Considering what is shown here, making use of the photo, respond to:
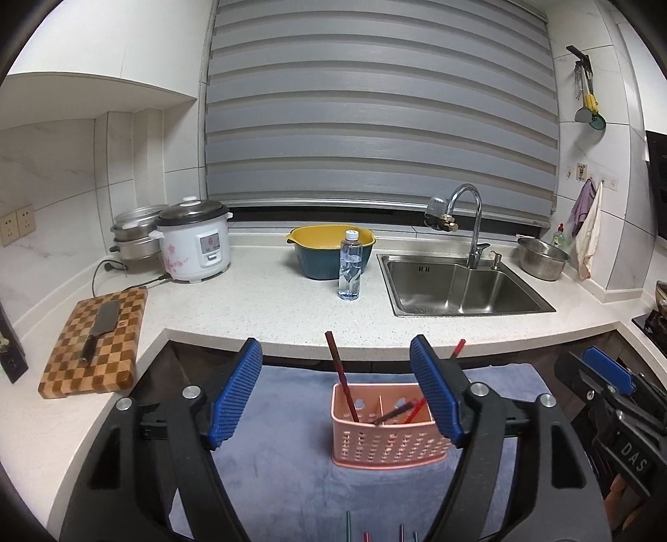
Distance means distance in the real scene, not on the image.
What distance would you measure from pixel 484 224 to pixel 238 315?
3.560 feet

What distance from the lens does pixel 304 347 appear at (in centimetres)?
50.7

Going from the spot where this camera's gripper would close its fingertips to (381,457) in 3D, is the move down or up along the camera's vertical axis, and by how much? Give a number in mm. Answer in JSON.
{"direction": "down", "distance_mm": 228}

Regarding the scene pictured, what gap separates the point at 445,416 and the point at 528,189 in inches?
51.08

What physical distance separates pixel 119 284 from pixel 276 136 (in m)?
0.816

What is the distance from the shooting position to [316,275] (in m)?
0.767

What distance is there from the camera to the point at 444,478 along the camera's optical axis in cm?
26.4

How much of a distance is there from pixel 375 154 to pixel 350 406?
0.888 meters

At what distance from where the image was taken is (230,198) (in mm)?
1001

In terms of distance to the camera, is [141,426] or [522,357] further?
[522,357]

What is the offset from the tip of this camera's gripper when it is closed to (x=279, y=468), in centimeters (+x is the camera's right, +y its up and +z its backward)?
(-8.2, -26.5, -16.6)

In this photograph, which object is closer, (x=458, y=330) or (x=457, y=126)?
(x=458, y=330)

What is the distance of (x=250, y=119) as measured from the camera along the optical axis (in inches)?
33.91

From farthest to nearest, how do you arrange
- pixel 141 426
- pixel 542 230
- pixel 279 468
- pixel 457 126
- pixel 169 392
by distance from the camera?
pixel 542 230 → pixel 457 126 → pixel 169 392 → pixel 279 468 → pixel 141 426

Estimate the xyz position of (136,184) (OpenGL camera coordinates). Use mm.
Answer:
(-850, 372, -819)

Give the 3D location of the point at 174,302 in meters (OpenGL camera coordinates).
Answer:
(-0.451, -0.089, -0.620)

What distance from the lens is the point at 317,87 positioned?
80.7 centimetres

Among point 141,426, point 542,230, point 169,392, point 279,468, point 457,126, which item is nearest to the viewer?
point 141,426

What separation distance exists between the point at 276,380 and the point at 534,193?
1.315 metres

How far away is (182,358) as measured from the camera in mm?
567

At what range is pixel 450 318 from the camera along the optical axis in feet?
1.924

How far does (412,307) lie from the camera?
3.205 feet

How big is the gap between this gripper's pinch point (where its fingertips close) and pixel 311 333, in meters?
0.423

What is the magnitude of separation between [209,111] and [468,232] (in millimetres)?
1268

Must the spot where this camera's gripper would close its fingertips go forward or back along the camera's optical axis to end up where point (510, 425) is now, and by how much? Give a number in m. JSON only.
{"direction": "back", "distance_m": 0.070}

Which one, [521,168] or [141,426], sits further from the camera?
[521,168]

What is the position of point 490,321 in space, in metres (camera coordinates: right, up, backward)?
(0.407, -0.132, -0.569)
